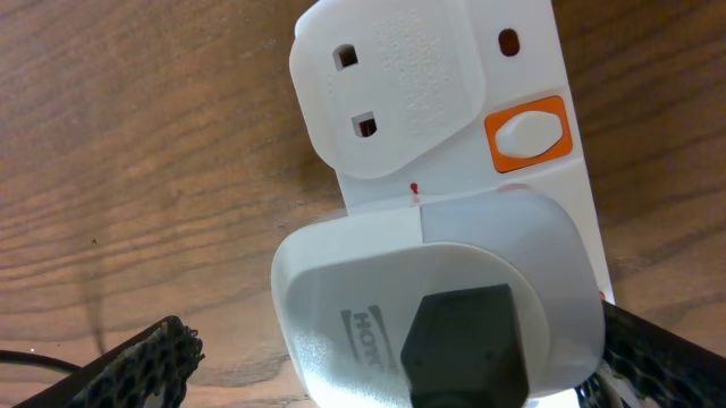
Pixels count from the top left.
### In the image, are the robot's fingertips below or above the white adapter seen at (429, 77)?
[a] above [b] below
b

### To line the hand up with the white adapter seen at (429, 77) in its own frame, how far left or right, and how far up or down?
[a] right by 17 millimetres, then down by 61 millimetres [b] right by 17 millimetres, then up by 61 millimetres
b

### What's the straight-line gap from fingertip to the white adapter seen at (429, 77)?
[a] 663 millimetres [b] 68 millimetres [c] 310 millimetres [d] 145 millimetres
b

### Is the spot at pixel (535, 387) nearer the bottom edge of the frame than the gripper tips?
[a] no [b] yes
b

